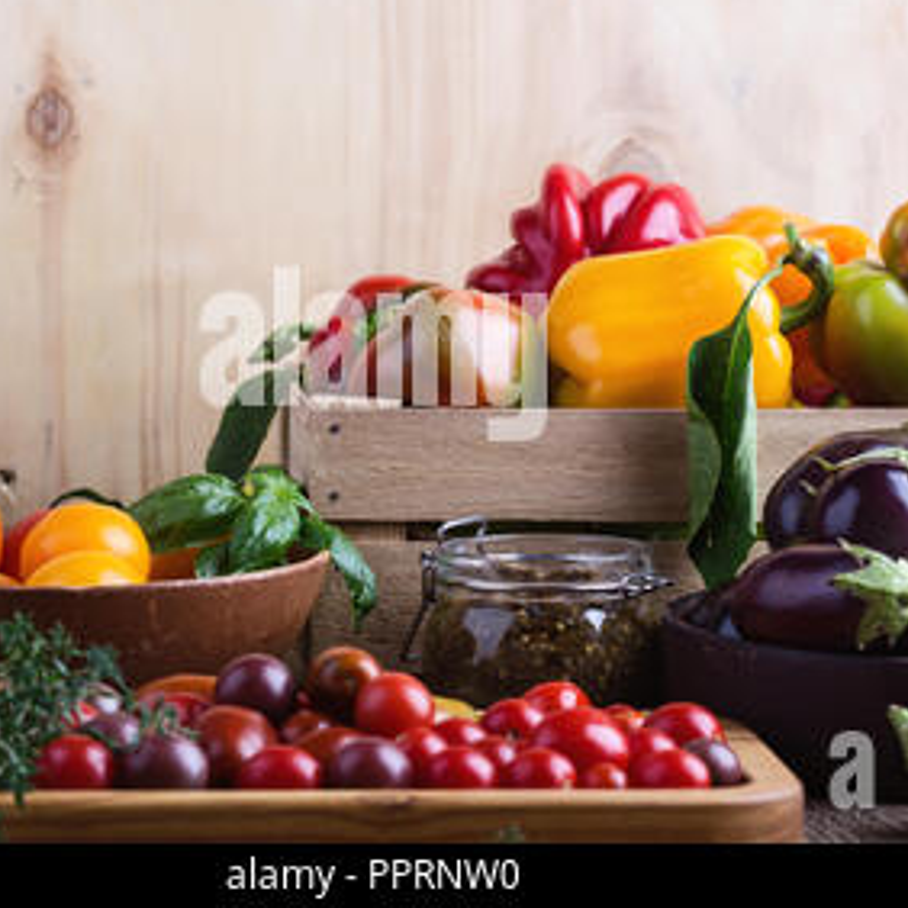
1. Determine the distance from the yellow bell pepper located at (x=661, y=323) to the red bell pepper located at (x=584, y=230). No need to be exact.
0.2 m
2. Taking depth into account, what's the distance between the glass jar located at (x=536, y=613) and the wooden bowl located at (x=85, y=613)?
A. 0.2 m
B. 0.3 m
A.
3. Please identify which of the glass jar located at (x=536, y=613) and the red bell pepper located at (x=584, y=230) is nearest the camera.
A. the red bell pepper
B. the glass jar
B.
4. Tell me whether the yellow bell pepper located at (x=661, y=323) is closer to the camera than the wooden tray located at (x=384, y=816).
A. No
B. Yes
A.
